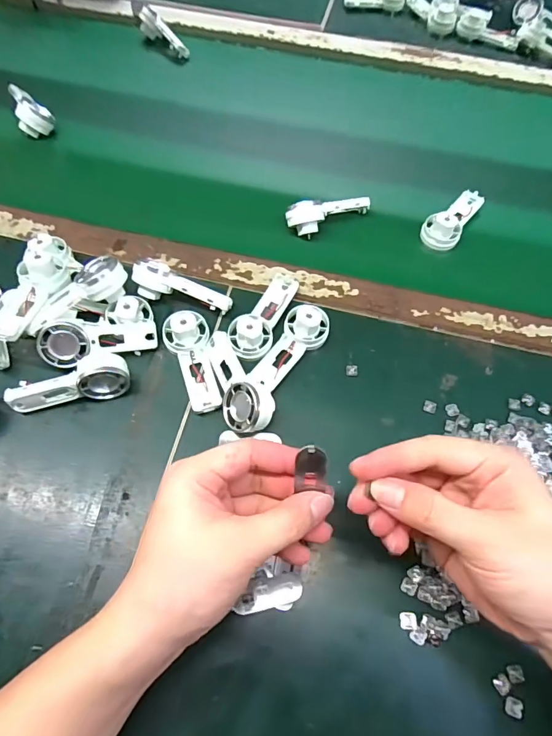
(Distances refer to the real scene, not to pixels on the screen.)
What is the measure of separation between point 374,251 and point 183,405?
11.74 inches

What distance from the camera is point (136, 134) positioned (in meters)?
0.555

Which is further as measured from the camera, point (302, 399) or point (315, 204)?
point (315, 204)

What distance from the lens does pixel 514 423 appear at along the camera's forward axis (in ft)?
1.230

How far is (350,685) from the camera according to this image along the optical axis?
293mm

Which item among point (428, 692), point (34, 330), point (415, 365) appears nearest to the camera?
point (428, 692)

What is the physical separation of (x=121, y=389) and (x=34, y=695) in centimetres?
20.9

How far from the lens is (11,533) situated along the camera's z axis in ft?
1.063

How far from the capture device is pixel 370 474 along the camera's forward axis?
242 millimetres

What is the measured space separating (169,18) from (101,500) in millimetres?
698

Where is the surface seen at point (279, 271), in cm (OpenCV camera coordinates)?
(0.4, -9.5, 43.6)

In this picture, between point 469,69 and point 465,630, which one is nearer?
point 465,630

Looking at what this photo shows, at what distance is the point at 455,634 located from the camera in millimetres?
305

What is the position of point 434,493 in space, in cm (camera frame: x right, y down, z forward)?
(8.4, 6.6, 23.4)

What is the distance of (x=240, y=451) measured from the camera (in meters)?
0.261

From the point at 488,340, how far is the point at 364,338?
11.6cm

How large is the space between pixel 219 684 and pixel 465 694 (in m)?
0.161

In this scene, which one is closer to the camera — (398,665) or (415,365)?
(398,665)

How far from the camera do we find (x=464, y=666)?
0.977ft

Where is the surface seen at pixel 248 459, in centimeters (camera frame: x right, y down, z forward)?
(-1.7, 5.4, 26.1)

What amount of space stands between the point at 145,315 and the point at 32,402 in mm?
115

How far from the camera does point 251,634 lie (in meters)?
0.298

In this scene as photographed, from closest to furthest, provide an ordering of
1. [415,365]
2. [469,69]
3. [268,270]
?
[415,365] → [268,270] → [469,69]
